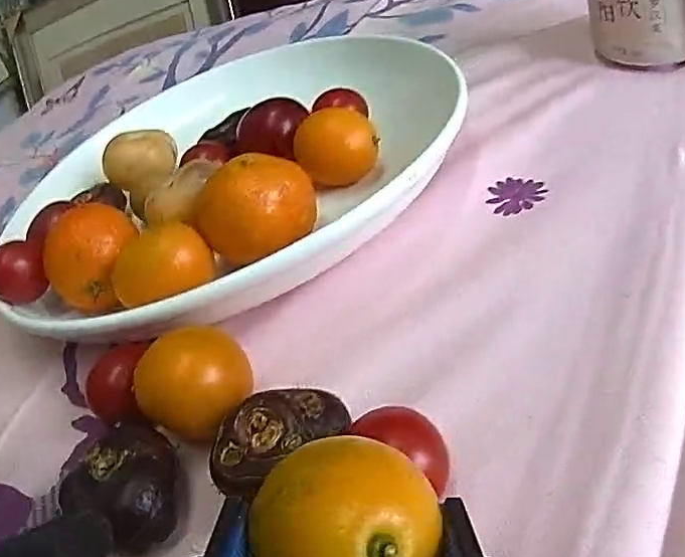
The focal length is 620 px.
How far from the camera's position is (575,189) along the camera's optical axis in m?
0.24

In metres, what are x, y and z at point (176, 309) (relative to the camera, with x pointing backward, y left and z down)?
(-0.201, 0.055, 0.009)

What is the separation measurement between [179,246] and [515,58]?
242mm

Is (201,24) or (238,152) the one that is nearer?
(238,152)

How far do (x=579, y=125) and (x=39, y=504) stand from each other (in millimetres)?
287

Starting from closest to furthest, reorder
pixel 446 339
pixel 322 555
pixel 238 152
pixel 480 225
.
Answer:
pixel 322 555, pixel 446 339, pixel 480 225, pixel 238 152

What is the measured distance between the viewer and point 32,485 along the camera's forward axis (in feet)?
0.69

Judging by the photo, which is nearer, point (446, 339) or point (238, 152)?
point (446, 339)

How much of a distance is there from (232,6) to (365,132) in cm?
102.5

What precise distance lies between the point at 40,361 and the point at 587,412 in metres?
0.23

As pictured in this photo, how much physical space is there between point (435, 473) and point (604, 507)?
1.80 inches

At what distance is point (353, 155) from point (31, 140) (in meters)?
0.45

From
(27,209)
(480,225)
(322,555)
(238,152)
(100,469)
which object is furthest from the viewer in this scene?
(27,209)

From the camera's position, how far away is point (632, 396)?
0.535 feet

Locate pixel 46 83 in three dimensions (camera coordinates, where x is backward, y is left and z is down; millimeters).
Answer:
(-1370, 727, -504)

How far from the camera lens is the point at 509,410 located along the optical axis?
17.4 centimetres

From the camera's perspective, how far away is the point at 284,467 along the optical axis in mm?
110

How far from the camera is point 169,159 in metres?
0.33

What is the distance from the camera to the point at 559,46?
352 millimetres

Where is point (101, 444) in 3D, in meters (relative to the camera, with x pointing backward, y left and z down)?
(-0.189, 0.080, 0.053)

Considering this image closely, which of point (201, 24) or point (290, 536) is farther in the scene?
point (201, 24)

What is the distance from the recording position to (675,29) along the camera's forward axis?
0.29 m

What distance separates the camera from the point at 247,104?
15.20 inches
